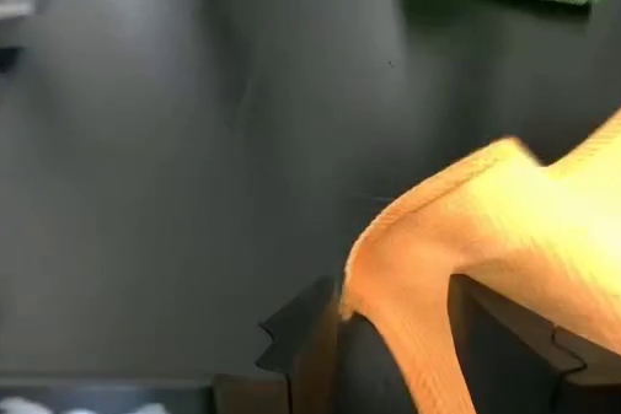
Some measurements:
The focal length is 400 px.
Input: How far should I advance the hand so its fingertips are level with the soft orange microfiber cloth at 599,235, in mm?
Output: 15 millimeters
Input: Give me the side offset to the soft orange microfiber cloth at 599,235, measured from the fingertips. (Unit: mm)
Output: right: 63 millimeters
